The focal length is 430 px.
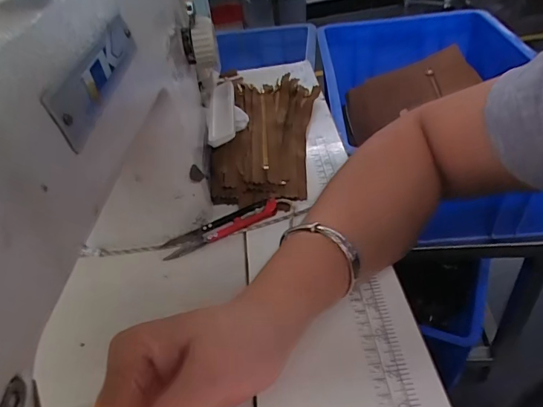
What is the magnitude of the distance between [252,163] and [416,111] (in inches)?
6.26

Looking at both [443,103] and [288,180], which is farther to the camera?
[288,180]

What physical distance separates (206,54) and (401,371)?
284mm

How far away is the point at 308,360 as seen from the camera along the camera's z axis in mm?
275

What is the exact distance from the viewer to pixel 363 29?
0.931 meters

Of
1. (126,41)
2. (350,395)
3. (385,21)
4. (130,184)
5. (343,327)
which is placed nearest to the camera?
(126,41)

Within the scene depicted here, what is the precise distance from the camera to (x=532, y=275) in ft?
2.400

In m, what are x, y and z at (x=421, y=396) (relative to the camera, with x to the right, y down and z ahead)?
(0.088, 0.113, 0.251)

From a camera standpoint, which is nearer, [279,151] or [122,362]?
[122,362]

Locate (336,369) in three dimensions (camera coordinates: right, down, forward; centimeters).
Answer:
(4.1, 10.4, 27.0)

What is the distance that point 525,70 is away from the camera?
0.939ft

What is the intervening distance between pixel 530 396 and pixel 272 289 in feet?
0.939

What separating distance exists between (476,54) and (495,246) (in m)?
0.429

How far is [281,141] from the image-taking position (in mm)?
455

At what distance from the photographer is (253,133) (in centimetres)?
46.4

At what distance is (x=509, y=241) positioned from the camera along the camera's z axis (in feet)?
2.215

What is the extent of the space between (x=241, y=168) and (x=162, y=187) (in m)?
0.094

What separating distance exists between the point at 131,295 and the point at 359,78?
2.636 feet

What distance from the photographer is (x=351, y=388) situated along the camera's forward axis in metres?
0.260

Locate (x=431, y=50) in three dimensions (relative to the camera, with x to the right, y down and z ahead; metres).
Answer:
(0.326, -0.312, 0.872)

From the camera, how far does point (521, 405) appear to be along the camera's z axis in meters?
0.370

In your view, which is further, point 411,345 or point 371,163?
point 371,163

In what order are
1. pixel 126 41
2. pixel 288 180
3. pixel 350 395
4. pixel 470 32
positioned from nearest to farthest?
pixel 126 41
pixel 350 395
pixel 288 180
pixel 470 32
